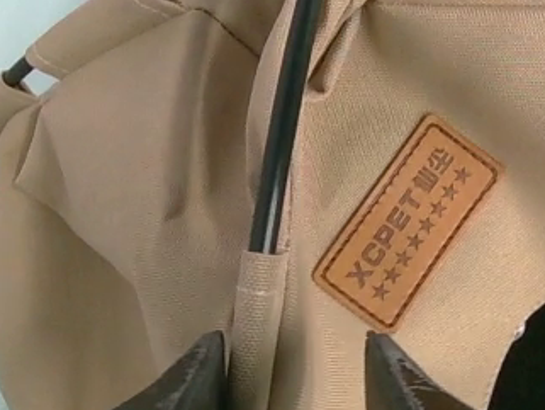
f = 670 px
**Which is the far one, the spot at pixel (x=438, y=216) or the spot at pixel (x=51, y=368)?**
the spot at pixel (x=51, y=368)

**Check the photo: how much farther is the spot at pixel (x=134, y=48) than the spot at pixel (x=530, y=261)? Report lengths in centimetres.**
5.5 centimetres

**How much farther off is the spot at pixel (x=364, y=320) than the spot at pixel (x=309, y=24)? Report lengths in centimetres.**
3.9 centimetres

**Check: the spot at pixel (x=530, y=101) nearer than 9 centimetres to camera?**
no

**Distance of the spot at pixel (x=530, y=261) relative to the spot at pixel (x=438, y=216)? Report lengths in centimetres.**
3.2 centimetres

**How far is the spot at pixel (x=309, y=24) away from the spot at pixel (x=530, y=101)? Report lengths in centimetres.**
7.7 centimetres

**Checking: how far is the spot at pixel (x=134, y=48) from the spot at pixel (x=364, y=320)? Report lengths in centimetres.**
13.5 centimetres

